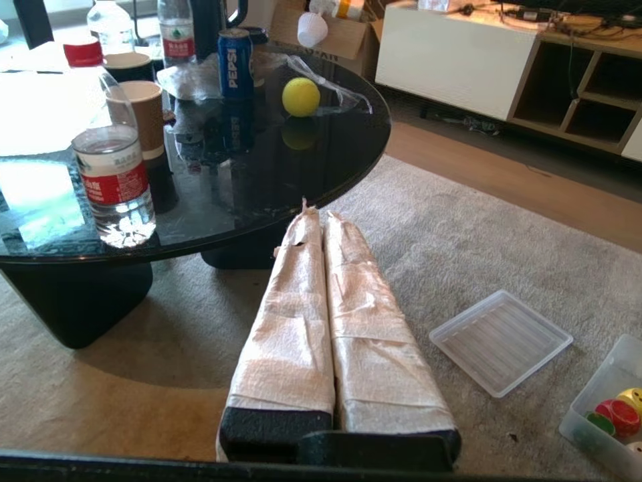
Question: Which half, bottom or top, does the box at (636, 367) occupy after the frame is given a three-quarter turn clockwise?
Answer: Top.

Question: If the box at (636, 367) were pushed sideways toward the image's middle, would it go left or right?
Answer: Left.

